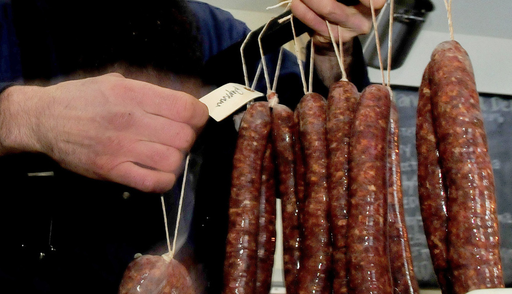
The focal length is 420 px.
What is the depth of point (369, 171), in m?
0.28
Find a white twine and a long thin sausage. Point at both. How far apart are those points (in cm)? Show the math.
White twine: at (299, 57), depth ≈ 36.0 cm
Long thin sausage: at (299, 169), depth ≈ 35.1 cm
Offset in the image plane ≈ 9.5 cm
Depth offset = 36.0 - 35.1 = 0.9 cm
Distance = √(offset in the image plane² + depth offset²) = √(9.5² + 0.9²) = 9.5 cm
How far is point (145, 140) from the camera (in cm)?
30.9
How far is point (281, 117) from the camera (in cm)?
35.8
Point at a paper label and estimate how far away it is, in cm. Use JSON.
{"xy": [228, 100], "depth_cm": 34.7}
